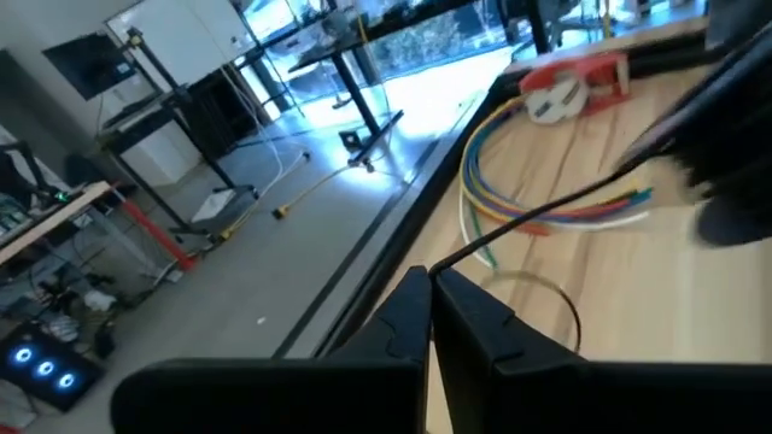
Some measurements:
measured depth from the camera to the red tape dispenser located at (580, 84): 51.6 centimeters
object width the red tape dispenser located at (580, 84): 7.9 centimeters
